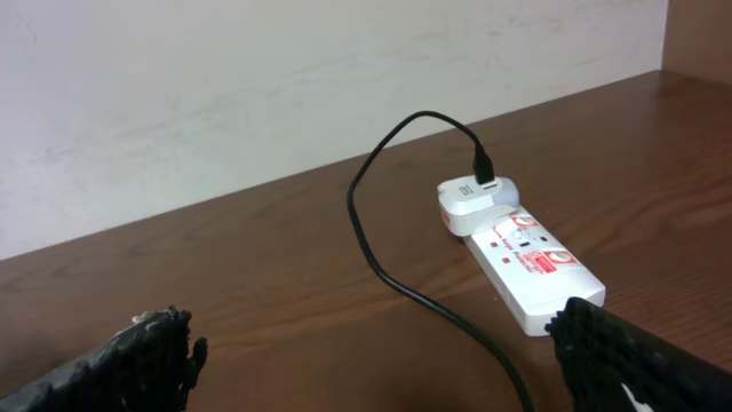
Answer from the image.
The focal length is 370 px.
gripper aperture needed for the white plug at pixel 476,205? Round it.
7 cm.
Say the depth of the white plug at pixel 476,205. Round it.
33 cm.
